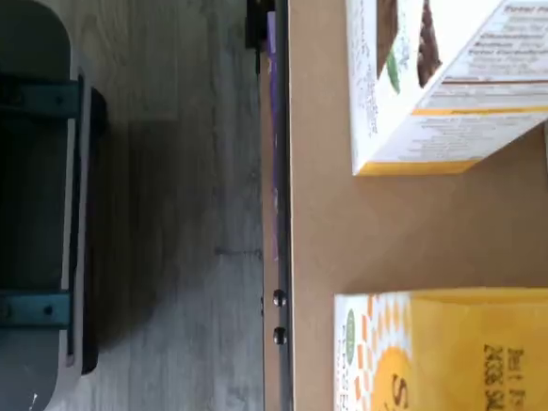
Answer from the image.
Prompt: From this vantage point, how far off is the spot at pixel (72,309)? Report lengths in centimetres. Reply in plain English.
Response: Relative to the camera, the spot at pixel (72,309) sits at a depth of 63.0 centimetres.

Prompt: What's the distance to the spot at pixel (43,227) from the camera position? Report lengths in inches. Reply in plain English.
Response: In camera coordinates, the spot at pixel (43,227) has a depth of 25.8 inches.

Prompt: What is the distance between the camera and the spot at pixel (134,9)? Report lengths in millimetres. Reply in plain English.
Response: The spot at pixel (134,9) lies at roughly 1054 millimetres from the camera.

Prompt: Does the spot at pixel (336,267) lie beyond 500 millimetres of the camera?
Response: No.

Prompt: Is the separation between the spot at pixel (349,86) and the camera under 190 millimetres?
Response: No.

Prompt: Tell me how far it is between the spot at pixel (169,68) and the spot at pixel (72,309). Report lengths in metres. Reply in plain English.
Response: The straight-line distance between the spot at pixel (169,68) and the spot at pixel (72,309) is 0.548 metres.

